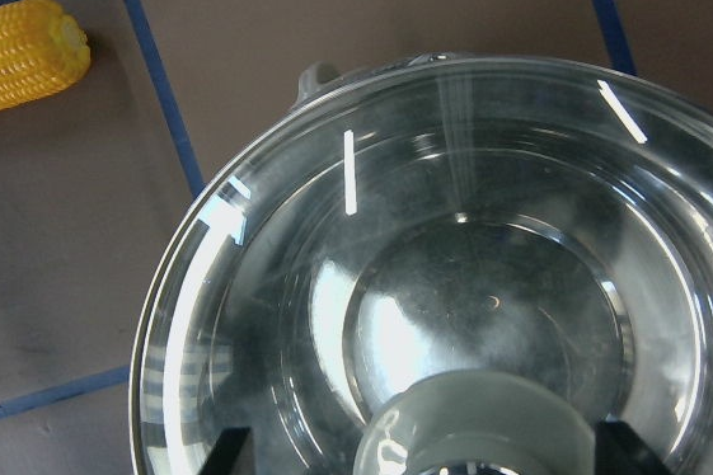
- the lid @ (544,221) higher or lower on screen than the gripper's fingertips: higher
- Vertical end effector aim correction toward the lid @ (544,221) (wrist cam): up
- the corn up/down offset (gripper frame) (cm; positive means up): 14
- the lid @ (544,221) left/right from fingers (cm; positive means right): 6
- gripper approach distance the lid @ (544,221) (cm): 11
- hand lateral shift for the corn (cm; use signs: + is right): -20
